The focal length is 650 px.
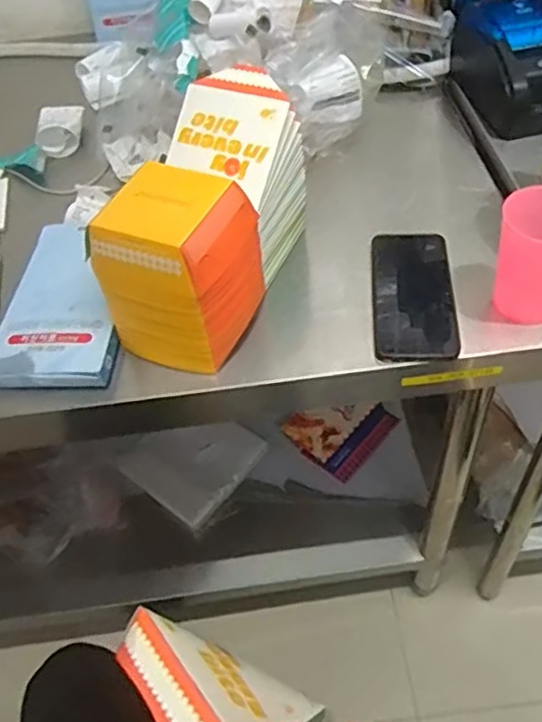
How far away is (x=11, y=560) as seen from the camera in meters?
1.124

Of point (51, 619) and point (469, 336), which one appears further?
point (51, 619)

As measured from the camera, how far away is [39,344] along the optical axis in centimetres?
61.6

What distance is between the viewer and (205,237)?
0.522 m

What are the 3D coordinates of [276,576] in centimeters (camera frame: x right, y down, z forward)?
(1.0, 36.1, 114.1)

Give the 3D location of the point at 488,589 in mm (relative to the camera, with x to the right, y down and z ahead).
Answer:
(380, 396, 1170)

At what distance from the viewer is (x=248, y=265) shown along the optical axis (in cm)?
57.5

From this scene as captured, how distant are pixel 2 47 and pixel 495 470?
109.1 cm

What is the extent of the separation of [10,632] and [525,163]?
1084 millimetres

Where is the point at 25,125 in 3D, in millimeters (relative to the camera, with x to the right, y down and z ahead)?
(-385, -370, 997)

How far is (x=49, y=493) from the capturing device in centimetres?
118.8

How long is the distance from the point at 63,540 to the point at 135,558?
0.128m

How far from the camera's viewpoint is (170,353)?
2.118ft

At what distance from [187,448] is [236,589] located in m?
0.261

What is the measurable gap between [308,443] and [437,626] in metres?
0.403

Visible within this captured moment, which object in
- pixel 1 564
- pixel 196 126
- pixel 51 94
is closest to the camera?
pixel 196 126

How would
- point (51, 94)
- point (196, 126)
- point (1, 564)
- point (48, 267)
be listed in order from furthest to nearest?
point (1, 564) → point (51, 94) → point (48, 267) → point (196, 126)

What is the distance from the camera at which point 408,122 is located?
3.121 ft

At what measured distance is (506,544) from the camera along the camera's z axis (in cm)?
106.8

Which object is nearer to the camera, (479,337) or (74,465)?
(479,337)

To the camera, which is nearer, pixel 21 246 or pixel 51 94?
pixel 21 246

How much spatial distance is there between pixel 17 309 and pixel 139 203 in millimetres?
206

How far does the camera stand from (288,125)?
1.919ft
